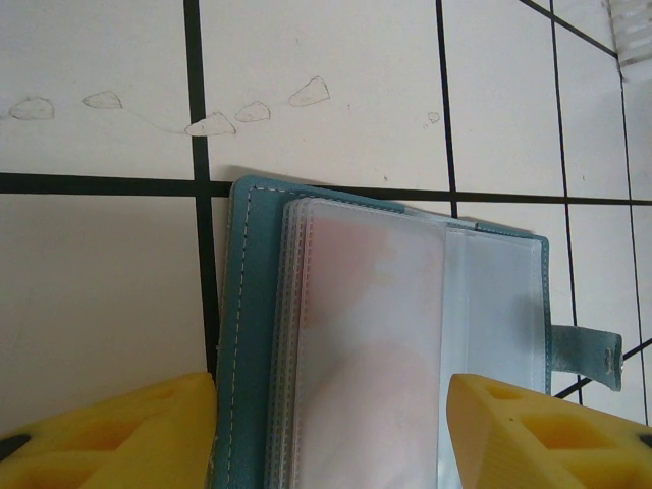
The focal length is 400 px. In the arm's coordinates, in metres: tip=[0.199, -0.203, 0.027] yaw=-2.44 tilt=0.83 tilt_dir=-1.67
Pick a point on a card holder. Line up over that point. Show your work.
Card holder: pixel (256, 307)
Going straight down, the gripper lands at: (305, 384)
Gap right in the picture ≈ -0.011 m
Gap up in the picture ≈ 0.020 m
Picture right, in the arm's axes = (cos(yaw), sin(yaw)) = (cos(-2.44), sin(-2.44)) = (-0.764, -0.645)
Picture up, in the arm's axes = (-sin(yaw), cos(yaw)) = (0.645, -0.764)
Move = gap right × picture right + gap up × picture up = -0.011 × (-0.764, -0.645) + 0.020 × (0.645, -0.764) = (0.021, -0.008) m
Target = tip + move = (0.199, -0.203) + (0.021, -0.008) = (0.220, -0.211) m
Length of the move = √(0.021² + (-0.008)²) = 0.022 m
Already lined up (within 0.02 m)? 0.022 ≥ 0.02, so no
